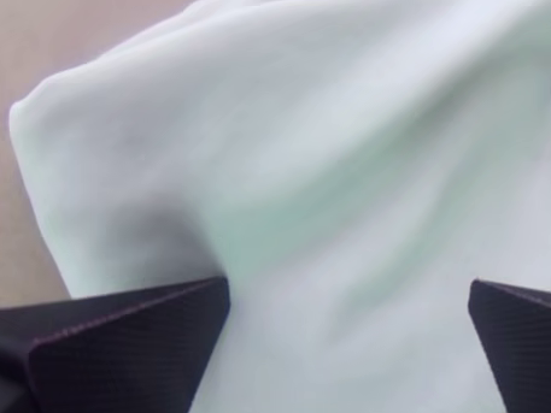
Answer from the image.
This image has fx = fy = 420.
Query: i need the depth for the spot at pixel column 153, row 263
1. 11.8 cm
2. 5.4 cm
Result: 1. 11.8 cm
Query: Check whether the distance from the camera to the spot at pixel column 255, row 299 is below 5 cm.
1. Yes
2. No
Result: 2. No
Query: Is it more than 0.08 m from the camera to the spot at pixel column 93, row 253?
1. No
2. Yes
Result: 2. Yes
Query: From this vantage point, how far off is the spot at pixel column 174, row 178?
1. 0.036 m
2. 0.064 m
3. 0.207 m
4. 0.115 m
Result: 4. 0.115 m
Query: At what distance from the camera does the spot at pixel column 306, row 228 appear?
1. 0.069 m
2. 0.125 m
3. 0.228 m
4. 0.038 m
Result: 2. 0.125 m
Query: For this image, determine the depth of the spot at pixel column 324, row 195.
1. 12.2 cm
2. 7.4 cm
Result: 1. 12.2 cm
